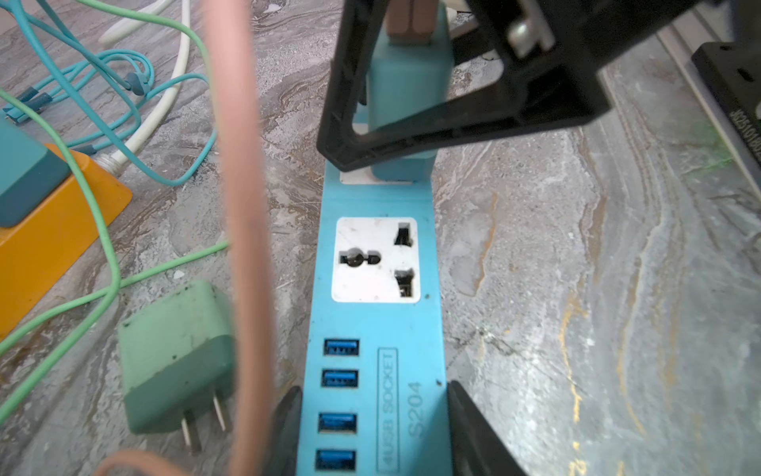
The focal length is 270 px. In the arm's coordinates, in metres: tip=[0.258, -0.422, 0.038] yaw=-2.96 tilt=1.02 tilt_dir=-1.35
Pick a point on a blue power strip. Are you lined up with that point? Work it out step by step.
Blue power strip: at (407, 330)
Spot straight below the gripper: (374, 394)
Error right in the image: about 0.013 m
Error up in the image: about 0.017 m
Image right, in the arm's axes = (cos(yaw), sin(yaw)) = (cos(-2.96), sin(-2.96)) = (-0.984, -0.181)
Image up, in the arm's axes = (-sin(yaw), cos(yaw)) = (0.181, -0.984)
Move = error right * image right + error up * image up = 0.013 * (-0.984, -0.181) + 0.017 * (0.181, -0.984) = (-0.010, -0.019) m
New position = tip + move = (0.258, -0.422) + (-0.010, -0.019) = (0.248, -0.441) m
Distance to move = sqrt((-0.010)^2 + (-0.019)^2) = 0.021 m
Lined up (within 0.02 m)? 0.021 >= 0.02, so no
